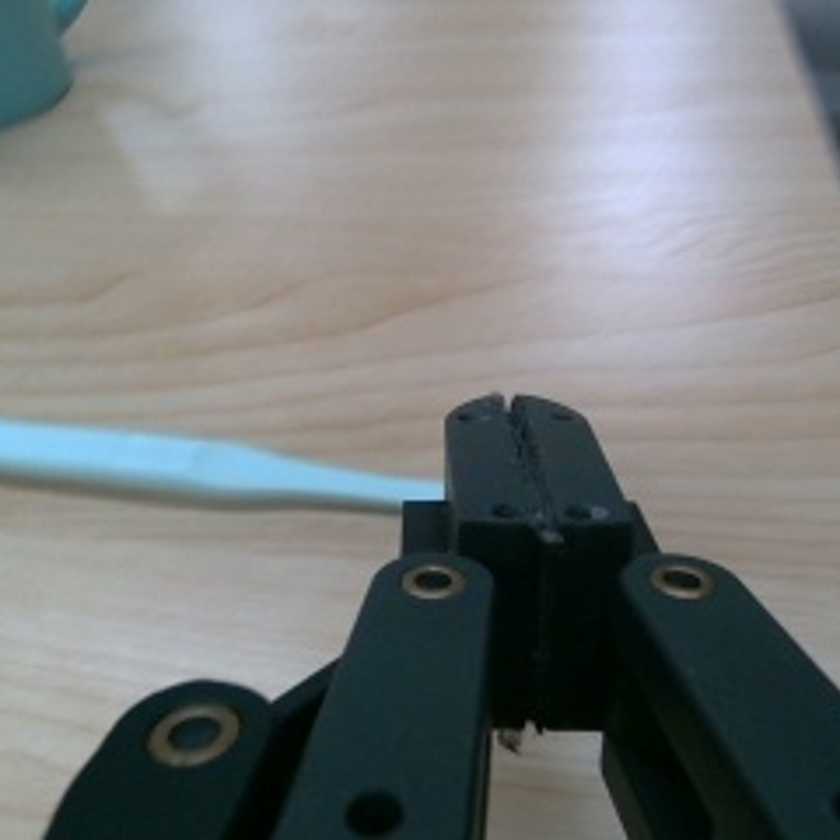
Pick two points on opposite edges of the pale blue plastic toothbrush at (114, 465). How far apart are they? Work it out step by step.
Real size ≈ 1.4 cm
Opposite edges: (111, 495), (118, 432)
Size in pixels = √((118 - 111)² + (495 - 432)²) = 63 px
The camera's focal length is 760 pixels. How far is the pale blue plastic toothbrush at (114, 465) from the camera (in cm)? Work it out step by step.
Distance = focal length · real size / size in pixels = 760 · 1.4 / 63 = 16.9 cm
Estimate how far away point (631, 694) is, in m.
0.073
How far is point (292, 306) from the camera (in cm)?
20.0
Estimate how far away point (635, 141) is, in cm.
24.0
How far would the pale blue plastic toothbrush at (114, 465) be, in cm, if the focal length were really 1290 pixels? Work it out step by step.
Distance = focal length · real size / size in pixels = 1290 · 1.4 / 63 = 28.7 cm
